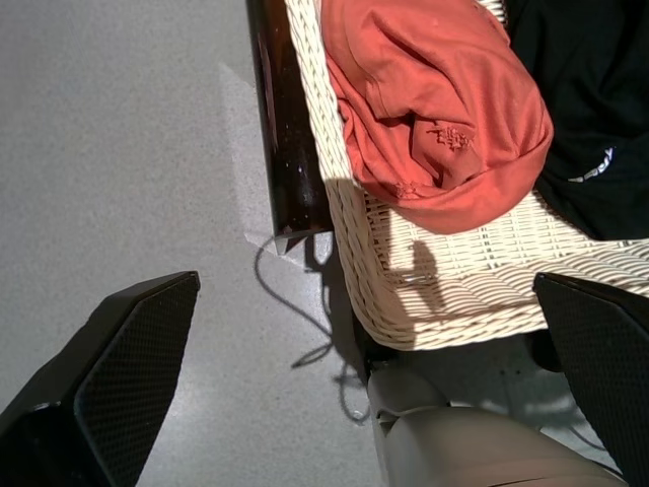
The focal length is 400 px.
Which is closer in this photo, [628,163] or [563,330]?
[563,330]

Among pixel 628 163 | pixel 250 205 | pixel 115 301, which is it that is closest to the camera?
pixel 115 301

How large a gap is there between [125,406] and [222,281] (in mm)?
526

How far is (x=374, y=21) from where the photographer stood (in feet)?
0.82

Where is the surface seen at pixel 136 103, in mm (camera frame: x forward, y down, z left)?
(601, -218, 282)

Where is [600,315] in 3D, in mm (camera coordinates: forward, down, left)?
(80, 14, -57)

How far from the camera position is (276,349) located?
1.947 feet

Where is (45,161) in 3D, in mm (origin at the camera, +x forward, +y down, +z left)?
(613, -133, 430)

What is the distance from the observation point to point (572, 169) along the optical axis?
279 millimetres

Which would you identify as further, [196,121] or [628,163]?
[196,121]

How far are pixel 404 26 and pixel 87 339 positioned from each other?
0.824 ft

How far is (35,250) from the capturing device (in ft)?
2.00

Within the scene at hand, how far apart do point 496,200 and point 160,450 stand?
1.955 feet

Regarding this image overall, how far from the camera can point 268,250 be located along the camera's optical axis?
58.5 cm

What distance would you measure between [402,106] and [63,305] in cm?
59.7

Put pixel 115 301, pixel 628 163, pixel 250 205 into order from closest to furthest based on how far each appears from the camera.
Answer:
pixel 115 301, pixel 628 163, pixel 250 205

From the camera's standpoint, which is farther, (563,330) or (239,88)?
(239,88)

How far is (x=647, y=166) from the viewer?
0.27 m

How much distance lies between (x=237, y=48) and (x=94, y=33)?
9.03 inches

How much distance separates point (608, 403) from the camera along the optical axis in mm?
79

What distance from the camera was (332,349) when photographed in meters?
0.58

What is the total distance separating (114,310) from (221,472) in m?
0.61

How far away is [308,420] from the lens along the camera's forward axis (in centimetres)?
58.7
